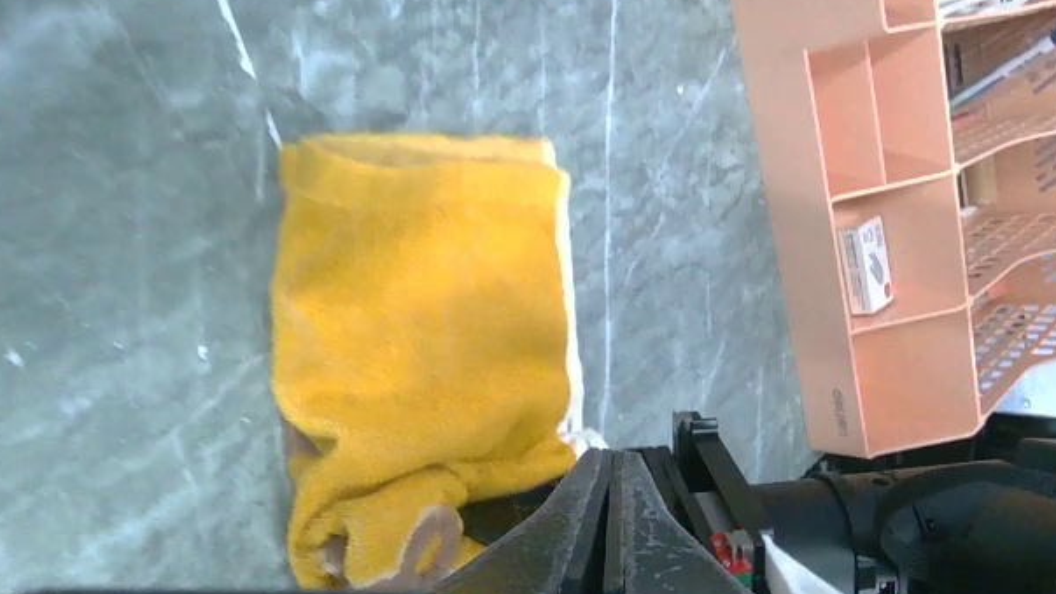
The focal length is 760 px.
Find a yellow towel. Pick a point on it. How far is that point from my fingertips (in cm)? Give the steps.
Where the fingertips would meet: pixel (613, 460), depth ~ 14.9 cm
Yellow towel: pixel (421, 332), depth ~ 27.5 cm
Ahead = object depth - fingertip depth = 27.5 - 14.9 = 12.6 cm
Right of the fingertips ~ -7.5 cm
Down from the fingertips ~ -3.2 cm
Distance = sqrt(ahead**2 + right**2 + down**2) = sqrt(12.6**2 + (-7.5)**2 + (-3.2)**2) = 15.0 cm
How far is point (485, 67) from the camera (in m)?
0.310
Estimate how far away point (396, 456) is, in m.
0.260
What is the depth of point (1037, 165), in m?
0.628
